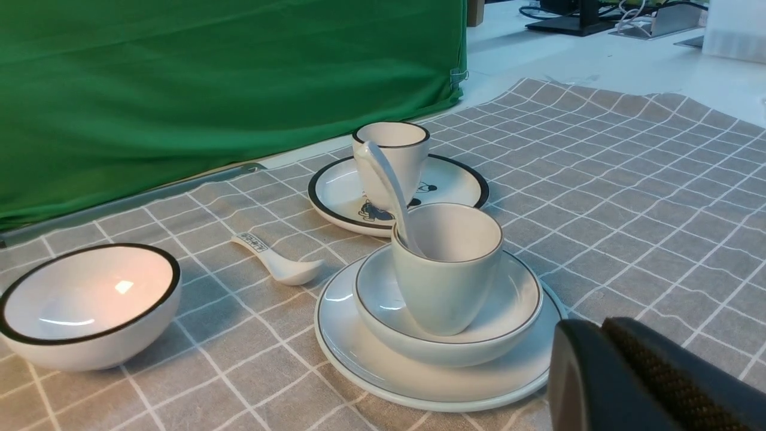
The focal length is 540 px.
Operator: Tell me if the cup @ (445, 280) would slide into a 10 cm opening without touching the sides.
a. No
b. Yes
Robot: b
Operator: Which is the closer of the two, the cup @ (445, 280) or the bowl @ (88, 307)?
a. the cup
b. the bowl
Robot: a
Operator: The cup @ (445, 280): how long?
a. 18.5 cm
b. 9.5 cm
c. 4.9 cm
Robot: b
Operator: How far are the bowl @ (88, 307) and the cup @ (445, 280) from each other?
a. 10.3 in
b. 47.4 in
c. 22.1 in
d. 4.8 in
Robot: a
